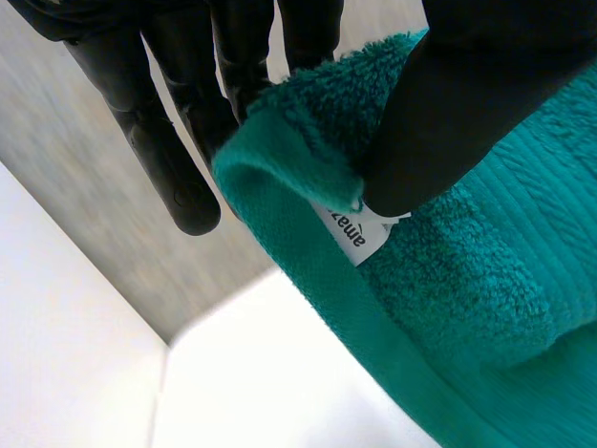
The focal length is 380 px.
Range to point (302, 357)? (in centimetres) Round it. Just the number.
52

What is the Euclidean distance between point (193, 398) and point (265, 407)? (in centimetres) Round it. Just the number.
14

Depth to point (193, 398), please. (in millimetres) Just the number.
550

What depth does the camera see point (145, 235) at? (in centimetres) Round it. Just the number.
69

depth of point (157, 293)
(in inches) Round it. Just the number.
29

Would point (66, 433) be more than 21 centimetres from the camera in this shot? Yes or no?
yes

